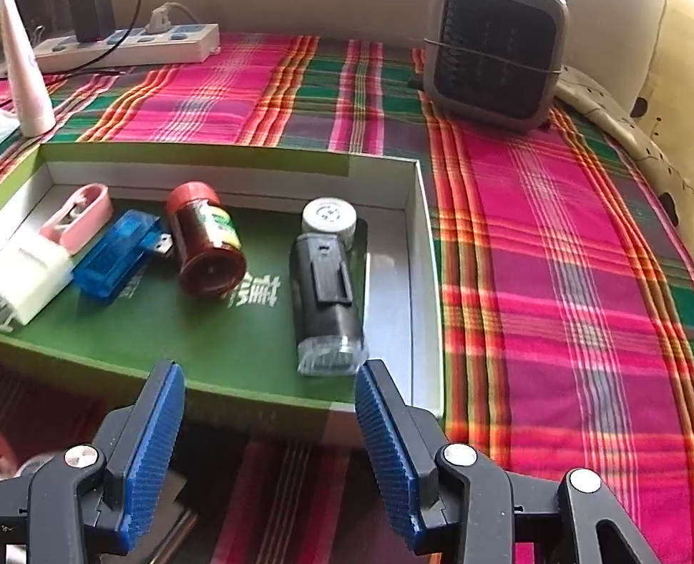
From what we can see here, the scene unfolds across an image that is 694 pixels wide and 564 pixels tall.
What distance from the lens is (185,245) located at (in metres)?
0.186

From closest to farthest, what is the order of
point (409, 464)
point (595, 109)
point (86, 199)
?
point (409, 464) → point (86, 199) → point (595, 109)

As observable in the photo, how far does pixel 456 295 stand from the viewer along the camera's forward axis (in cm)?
22.0

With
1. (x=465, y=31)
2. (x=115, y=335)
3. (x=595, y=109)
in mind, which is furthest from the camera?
(x=595, y=109)

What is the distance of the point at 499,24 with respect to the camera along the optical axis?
11.53 inches

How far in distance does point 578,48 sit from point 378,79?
29.0cm

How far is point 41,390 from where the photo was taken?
6.07 inches

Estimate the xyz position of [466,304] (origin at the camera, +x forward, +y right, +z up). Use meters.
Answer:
(0.217, 0.061, -0.012)

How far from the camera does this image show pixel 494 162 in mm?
315

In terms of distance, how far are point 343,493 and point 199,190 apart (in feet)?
0.506

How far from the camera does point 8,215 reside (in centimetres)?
20.4

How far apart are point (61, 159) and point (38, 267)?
3.96 inches

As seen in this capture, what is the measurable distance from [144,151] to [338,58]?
0.948 feet

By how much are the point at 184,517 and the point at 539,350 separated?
0.172 m

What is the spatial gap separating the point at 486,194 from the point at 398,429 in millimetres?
228

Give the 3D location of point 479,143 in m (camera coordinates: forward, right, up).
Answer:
(0.332, 0.109, 0.108)

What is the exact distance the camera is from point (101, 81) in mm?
372

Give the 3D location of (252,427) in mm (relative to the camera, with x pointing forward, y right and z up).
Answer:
(154, -33, -54)

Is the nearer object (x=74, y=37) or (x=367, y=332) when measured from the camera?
(x=367, y=332)

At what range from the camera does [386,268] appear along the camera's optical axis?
224 mm

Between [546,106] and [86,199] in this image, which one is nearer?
[86,199]

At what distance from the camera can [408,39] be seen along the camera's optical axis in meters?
0.497

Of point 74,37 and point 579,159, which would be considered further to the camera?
point 74,37
